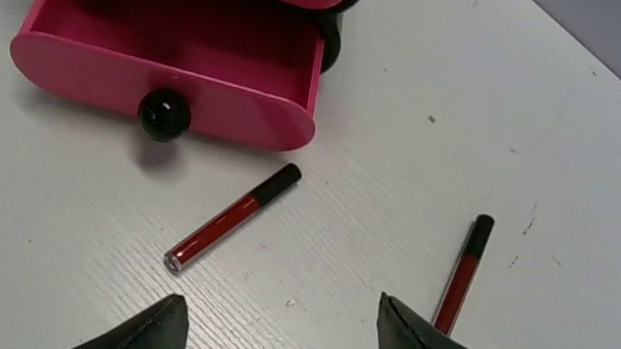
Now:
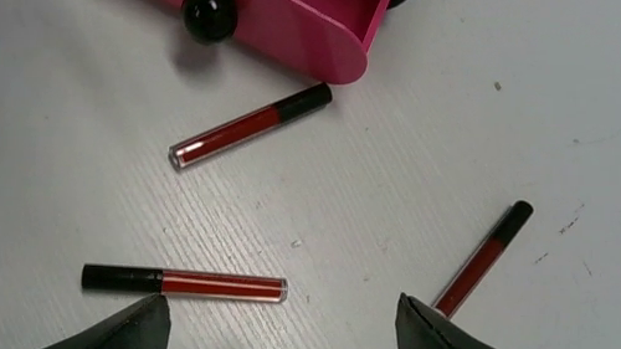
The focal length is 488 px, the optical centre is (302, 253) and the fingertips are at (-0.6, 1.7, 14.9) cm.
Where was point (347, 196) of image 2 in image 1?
[325, 248]
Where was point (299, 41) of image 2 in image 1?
[251, 121]
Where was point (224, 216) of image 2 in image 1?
[218, 293]
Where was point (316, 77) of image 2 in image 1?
[271, 148]
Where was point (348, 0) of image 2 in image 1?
[284, 76]
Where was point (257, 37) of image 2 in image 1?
[212, 126]
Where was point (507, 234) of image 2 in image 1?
[477, 247]
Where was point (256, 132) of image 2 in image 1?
[240, 221]
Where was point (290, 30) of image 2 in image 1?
[240, 113]
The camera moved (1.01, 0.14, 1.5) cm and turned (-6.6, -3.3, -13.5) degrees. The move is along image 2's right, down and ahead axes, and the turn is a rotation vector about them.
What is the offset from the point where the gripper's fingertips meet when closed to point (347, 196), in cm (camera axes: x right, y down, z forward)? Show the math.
Same point in image 1: (325, 248)
Lens distortion: small
Corrected for the turn = (325, 248) rotated by (6.6, 3.3, 13.5) degrees = (361, 201)
Shift in x = 361 − 347 = 14 px
Pixels from centre = 361 − 302 = 59 px
Depth = (focal length × move right − pixels from centre × move ahead) / shift = (488 × 1.01 − 59 × 1.5) / 14 = (492.88 − 88.5) / 14 = 404.38 / 14 = 28.9 cm
Right of the camera = (x − centre x) × depth / focal length = (347 − 302) × 28.9 / 488 = 2.7 cm
Down from the camera = (y − centre y) × depth / focal length = (196 − 253) × 28.9 / 488 = -3.4 cm
From the fingertips = (right, down, depth) − fingertips = (2.7, -3.4, 28.9) − (-0.6, 1.7, 14.9) = (3.3, -5.1, 14.0) cm
Between the fingers? no
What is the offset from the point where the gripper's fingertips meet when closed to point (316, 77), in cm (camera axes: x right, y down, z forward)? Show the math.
Same point in image 1: (271, 148)
Lens distortion: small
Corrected for the turn = (271, 148) rotated by (6.6, 3.3, 13.5) degrees = (331, 87)
Shift in x = 331 − 316 = 15 px
Pixels from centre = 331 − 302 = 29 px
Depth = (focal length × move right − pixels from centre × move ahead) / shift = (488 × 1.01 − 29 × 1.5) / 15 = (492.88 − 43.5) / 15 = 449.38 / 15 = 30.0 cm
Right of the camera = (x − centre x) × depth / focal length = (316 − 302) × 30.0 / 488 = 0.9 cm
Down from the camera = (y − centre y) × depth / focal length = (77 − 253) × 30.0 / 488 = -10.8 cm
From the fingertips = (right, down, depth) − fingertips = (0.9, -10.8, 30.0) − (-0.6, 1.7, 14.9) = (1.5, -12.5, 15.1) cm
Between the fingers? no
